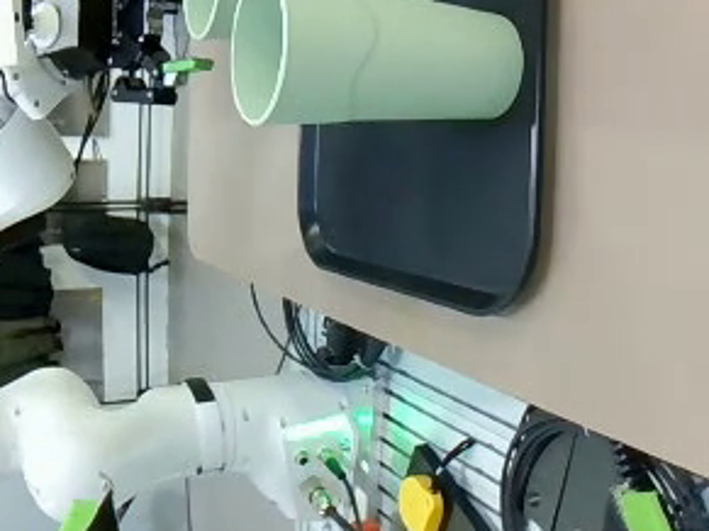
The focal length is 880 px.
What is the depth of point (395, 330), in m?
0.666
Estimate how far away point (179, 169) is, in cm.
440.7
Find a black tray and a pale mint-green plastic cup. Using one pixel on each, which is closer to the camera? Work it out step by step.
Black tray: pixel (415, 208), depth ~ 63.8 cm
Pale mint-green plastic cup: pixel (327, 52), depth ~ 44.8 cm
Comparison: 44.8 < 63.8
Closer to the camera: pale mint-green plastic cup
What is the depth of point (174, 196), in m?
4.413
